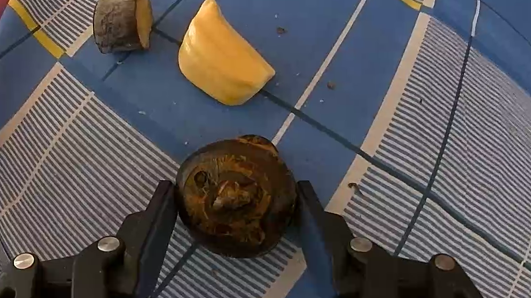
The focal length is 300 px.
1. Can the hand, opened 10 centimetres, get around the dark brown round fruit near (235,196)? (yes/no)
Yes.
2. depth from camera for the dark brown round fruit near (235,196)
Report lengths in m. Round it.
About 0.10 metres.
